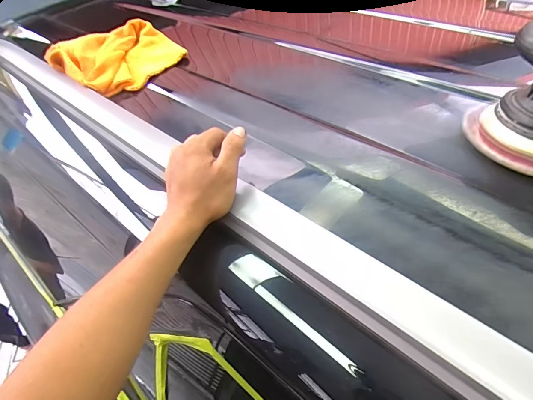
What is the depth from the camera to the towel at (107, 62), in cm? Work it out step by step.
Edges: (44, 58), (187, 51)
True size across the view: about 28.8 cm
Size in pixels = sqrt((187 - 44)^2 + (58 - 51)^2) = 143 px
Focal length: about 330 px
Distance = focal length * true size / size in pixels = 330 * 28.8 / 143 = 66.5 cm
